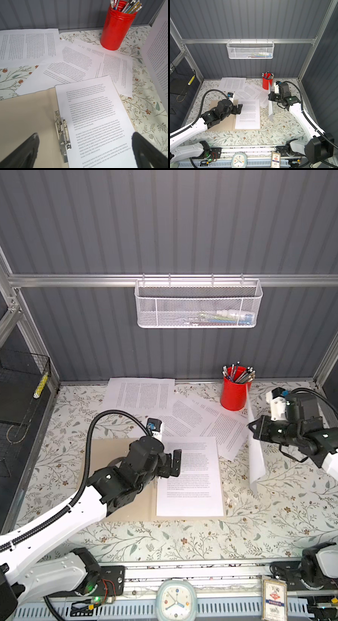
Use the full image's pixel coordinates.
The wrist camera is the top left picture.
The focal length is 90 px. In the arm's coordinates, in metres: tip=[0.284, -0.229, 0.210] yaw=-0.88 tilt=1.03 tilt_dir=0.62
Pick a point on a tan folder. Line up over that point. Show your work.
Tan folder: at (1, 123)
Where the gripper would land: (75, 143)
Gap right in the image ≈ -0.206 m
Gap up in the image ≈ 0.046 m
Image right, in the arm's axes = (cos(yaw), sin(yaw)) = (cos(-0.88), sin(-0.88)) = (0.637, -0.771)
Image up, in the arm's axes = (-sin(yaw), cos(yaw)) = (0.771, 0.637)
Move = gap right * image right + gap up * image up = -0.206 * (0.637, -0.771) + 0.046 * (0.771, 0.637) = (-0.096, 0.188) m
New position = tip + move = (0.284, -0.229) + (-0.096, 0.188) = (0.188, -0.041) m
Distance to move = sqrt((-0.096)^2 + 0.188^2) = 0.211 m
Lined up before the move (within 0.02 m)? 0.211 >= 0.02, so no
